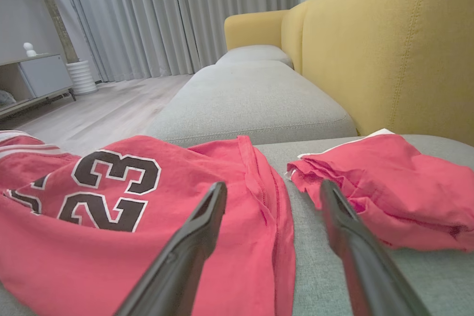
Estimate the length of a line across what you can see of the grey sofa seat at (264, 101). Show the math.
Real size ~ 49.3 cm
Edges: (162, 109), (330, 97)
Size in the image = sqrt((330 - 162)**2 + (109 - 97)**2) = 168 px
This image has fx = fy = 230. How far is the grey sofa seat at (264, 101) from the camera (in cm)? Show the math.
Depth = focal length * real size / size in the image = 230 * 49.3 / 168 = 67.5 cm
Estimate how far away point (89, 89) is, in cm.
274.1
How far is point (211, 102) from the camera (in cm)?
64.4
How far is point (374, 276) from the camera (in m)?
0.063
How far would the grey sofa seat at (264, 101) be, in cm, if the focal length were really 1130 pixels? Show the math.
Depth = focal length * real size / size in the image = 1130 * 49.3 / 168 = 331.6 cm
